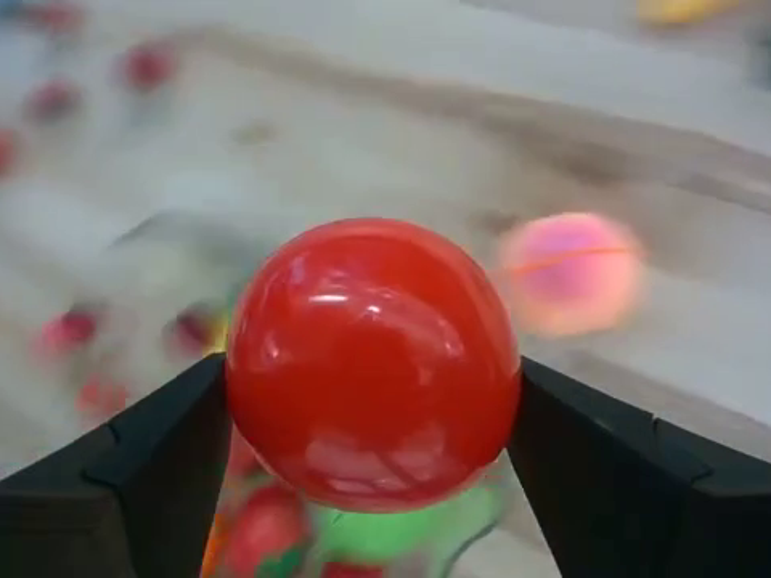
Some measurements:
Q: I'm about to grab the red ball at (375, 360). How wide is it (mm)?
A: 50
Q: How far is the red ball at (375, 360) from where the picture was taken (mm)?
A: 83
